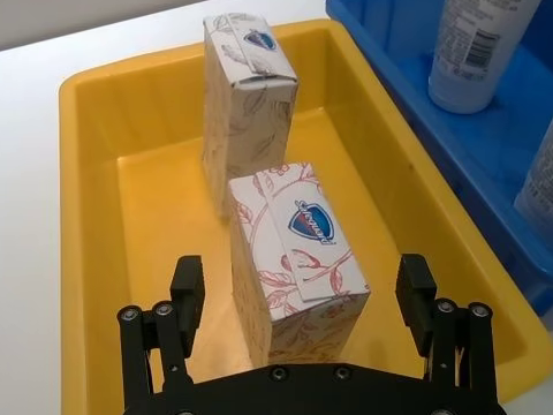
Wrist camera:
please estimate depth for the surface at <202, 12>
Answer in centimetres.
40.8cm.
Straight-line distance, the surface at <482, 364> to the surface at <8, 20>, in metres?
0.414m.
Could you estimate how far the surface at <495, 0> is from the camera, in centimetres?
25.2cm.
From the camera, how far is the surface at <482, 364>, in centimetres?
12.7cm.
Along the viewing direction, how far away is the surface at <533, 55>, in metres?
0.351m.
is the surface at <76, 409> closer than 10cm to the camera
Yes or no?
No.
